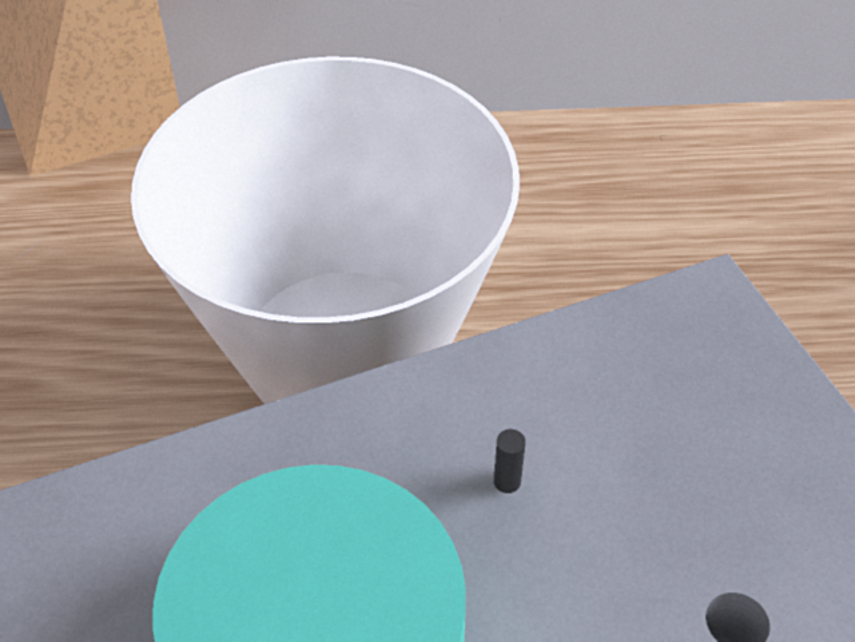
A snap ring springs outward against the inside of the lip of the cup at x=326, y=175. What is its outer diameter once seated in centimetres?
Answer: About 8.1 cm
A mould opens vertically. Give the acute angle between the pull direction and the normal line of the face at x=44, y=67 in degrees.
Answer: About 66 deg
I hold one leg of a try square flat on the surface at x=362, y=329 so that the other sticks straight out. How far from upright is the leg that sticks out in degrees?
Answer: About 76 deg
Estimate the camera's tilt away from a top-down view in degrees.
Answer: About 40 deg
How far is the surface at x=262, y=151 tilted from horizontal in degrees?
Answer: About 75 deg
